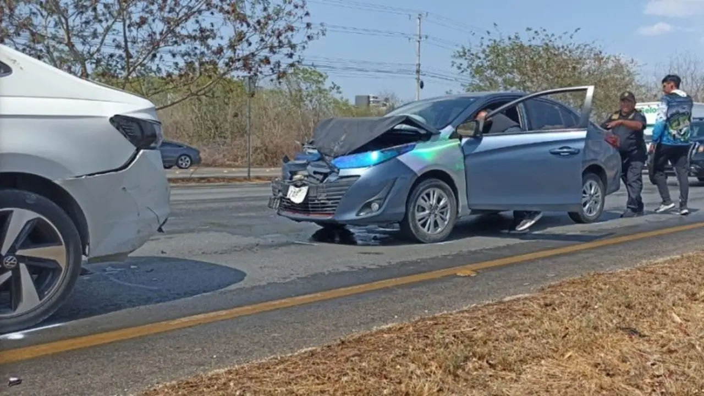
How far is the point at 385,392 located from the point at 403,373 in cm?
21

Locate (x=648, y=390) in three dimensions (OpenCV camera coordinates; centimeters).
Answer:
(123, 80, 321)

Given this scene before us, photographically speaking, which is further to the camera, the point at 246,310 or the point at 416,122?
the point at 416,122

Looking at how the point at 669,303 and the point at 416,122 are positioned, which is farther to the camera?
the point at 416,122

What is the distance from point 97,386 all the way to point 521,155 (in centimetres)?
561

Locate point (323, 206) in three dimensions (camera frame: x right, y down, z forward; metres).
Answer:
(-0.27, 0.08, 7.26)

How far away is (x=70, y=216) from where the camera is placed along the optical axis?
4457mm

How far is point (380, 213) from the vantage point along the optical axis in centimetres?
712

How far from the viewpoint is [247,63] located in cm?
2108

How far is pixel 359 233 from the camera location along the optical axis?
8.24 meters

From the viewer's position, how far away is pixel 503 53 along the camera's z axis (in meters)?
35.3

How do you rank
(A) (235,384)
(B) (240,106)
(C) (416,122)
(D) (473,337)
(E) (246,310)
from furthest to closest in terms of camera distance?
(B) (240,106) → (C) (416,122) → (E) (246,310) → (D) (473,337) → (A) (235,384)

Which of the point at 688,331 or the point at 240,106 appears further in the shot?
the point at 240,106

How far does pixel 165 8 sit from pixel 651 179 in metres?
13.5

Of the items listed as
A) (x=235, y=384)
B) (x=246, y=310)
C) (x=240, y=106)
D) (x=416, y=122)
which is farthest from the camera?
(x=240, y=106)

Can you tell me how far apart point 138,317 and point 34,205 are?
896 mm

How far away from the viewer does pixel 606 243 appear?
7652 mm

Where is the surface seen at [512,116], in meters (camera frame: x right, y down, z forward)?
(1.72, -0.87, 8.28)

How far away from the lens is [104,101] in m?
4.50

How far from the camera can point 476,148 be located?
7.79 metres

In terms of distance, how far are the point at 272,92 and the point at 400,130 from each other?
3121cm

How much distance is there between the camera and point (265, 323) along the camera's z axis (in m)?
4.48

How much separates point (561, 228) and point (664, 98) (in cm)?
254
